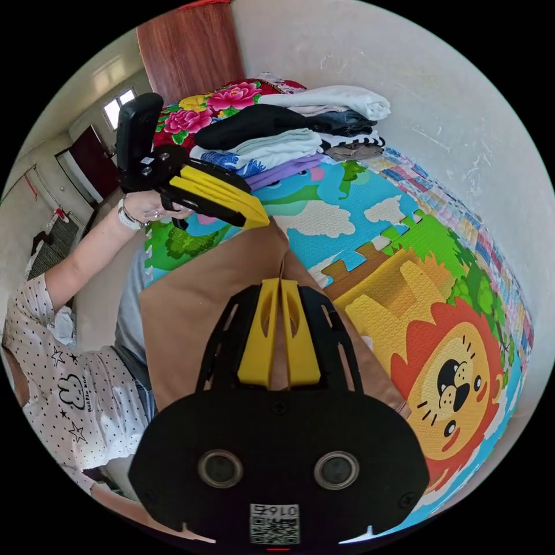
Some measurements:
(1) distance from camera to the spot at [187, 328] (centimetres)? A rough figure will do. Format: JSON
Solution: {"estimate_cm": 28}
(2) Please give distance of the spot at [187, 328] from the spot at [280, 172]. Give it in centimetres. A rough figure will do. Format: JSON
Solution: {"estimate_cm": 55}
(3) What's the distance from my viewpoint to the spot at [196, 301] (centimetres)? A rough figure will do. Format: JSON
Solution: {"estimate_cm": 30}
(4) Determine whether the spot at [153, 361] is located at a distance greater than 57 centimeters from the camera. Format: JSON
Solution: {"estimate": false}
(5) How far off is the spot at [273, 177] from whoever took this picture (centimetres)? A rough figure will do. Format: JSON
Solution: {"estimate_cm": 49}
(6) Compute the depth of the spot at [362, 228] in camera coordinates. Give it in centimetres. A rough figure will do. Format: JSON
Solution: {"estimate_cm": 38}
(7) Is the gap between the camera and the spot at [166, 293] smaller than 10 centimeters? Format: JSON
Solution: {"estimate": false}
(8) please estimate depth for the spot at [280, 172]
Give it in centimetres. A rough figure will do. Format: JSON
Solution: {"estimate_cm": 49}
